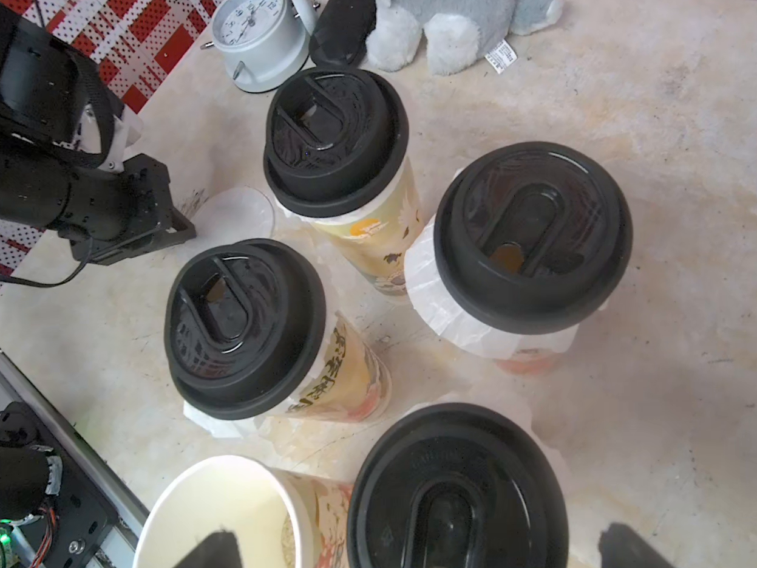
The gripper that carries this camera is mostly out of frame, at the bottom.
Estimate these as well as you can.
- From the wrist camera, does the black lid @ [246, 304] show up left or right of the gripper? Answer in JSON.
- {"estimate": "left"}
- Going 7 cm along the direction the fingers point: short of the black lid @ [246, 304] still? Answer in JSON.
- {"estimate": true}
